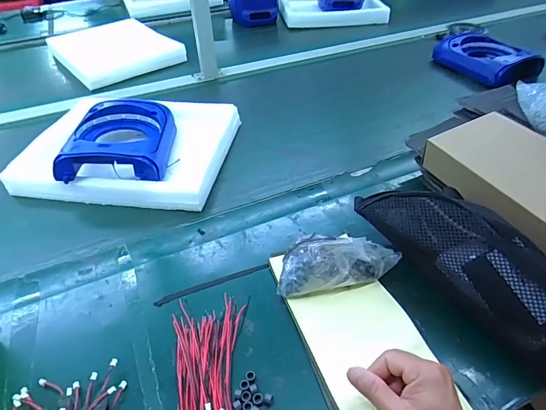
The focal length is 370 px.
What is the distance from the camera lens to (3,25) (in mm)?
1201

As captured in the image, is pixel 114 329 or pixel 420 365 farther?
pixel 114 329

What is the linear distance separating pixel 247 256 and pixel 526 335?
331 mm

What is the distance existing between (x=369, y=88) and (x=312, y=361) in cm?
76.0

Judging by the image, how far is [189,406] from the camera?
1.203 feet

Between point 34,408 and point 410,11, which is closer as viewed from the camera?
point 34,408

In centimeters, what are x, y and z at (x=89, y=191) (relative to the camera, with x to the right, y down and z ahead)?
(-30.0, -2.2, 59.9)

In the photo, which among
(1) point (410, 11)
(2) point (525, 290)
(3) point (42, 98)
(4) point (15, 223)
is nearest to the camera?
(2) point (525, 290)

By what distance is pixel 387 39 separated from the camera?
41.47 inches

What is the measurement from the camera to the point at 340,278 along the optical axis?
0.448 m

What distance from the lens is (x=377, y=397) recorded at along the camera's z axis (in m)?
0.322

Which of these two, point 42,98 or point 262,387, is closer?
point 262,387

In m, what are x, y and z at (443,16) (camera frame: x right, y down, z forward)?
(0.727, -0.799, 1.559)

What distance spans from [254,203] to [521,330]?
1.254ft

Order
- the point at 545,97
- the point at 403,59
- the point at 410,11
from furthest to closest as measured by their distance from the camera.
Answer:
the point at 410,11 → the point at 403,59 → the point at 545,97

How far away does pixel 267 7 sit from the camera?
114.7 cm

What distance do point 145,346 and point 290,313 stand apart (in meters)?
0.172

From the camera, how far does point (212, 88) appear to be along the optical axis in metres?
0.942

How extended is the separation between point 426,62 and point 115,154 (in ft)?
2.609

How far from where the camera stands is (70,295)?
479 millimetres

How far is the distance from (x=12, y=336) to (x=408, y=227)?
502mm

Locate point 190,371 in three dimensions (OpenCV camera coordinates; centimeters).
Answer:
(-8.9, 17.9, 39.3)

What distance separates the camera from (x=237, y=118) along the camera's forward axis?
74.0 centimetres
